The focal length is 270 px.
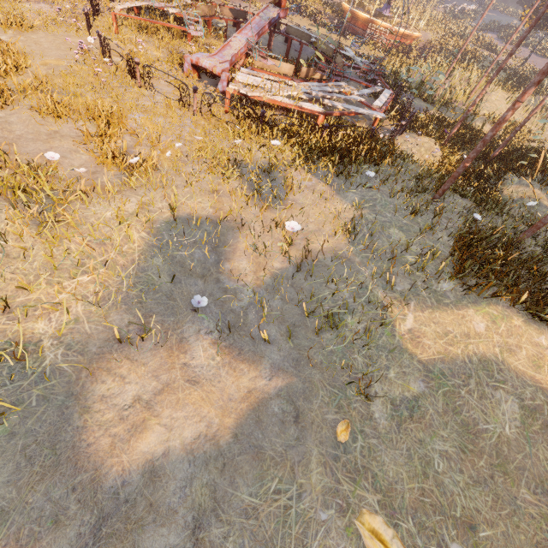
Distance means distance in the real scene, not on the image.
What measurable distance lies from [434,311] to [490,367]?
1169mm

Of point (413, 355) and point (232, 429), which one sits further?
point (413, 355)

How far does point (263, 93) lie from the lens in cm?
858

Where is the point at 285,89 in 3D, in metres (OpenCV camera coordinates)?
(0.39, -6.15, 9.13)

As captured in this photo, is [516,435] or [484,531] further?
[516,435]

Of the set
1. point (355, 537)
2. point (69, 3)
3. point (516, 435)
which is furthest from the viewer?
point (69, 3)

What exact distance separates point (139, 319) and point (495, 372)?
5635 millimetres

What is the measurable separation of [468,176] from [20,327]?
46.5 feet

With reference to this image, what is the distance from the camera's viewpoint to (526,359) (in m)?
4.73

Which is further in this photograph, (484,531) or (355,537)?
(484,531)

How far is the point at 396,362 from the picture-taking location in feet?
14.0

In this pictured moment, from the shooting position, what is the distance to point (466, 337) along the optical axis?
4758mm

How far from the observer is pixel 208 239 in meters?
5.25

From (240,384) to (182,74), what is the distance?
10638 mm

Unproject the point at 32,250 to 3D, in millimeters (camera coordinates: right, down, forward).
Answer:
(-3523, -343, 3990)

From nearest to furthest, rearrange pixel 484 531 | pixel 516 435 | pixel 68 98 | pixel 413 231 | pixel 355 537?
pixel 355 537
pixel 484 531
pixel 516 435
pixel 413 231
pixel 68 98

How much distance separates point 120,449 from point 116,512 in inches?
20.5

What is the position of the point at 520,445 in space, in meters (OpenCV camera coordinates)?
(3.40, 2.37, 3.78)

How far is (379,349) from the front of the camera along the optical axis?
14.4ft

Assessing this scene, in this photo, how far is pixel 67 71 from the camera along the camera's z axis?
7934mm

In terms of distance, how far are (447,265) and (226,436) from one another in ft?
17.4

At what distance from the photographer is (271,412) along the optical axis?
3.54 metres

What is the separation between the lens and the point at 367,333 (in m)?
4.54
